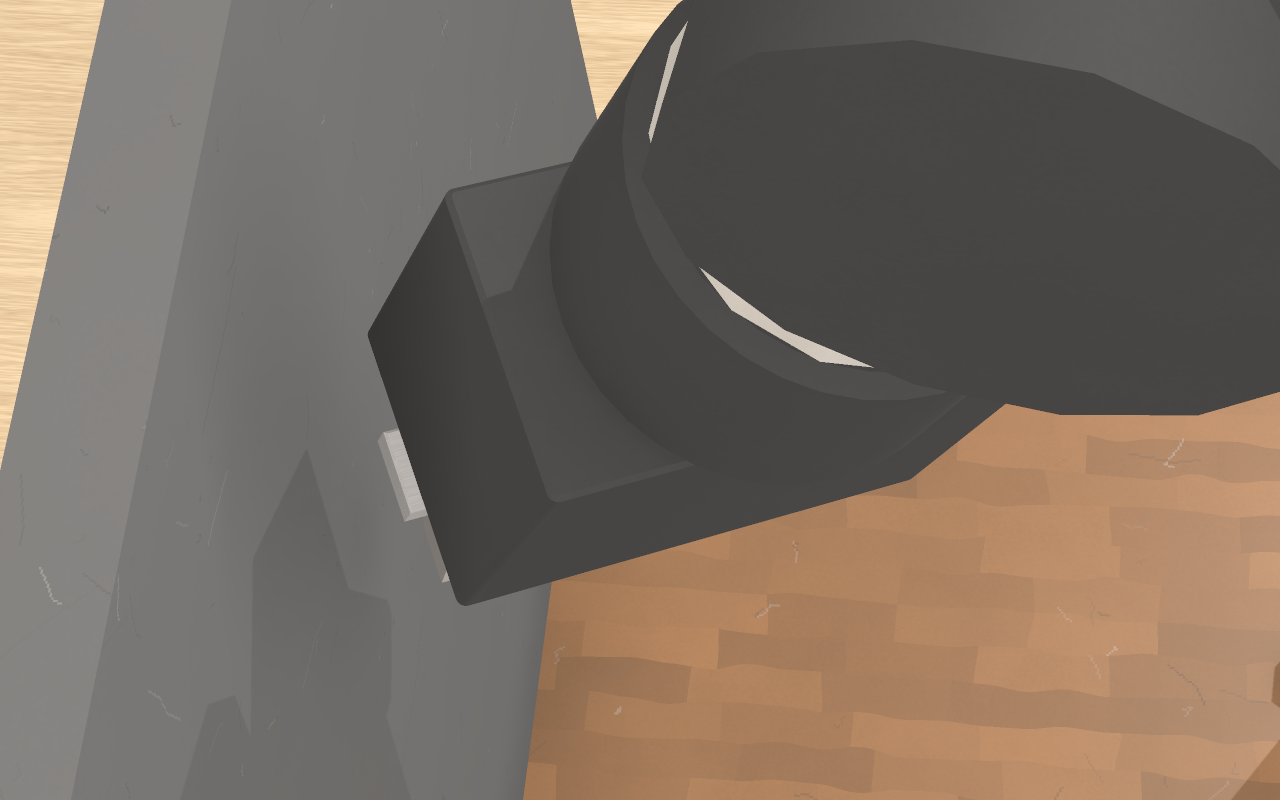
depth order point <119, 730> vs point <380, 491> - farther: point <380, 491>
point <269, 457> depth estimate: 18.5 in
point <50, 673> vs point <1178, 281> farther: point <50, 673>
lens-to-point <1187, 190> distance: 11.3 in
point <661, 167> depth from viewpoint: 12.4 in
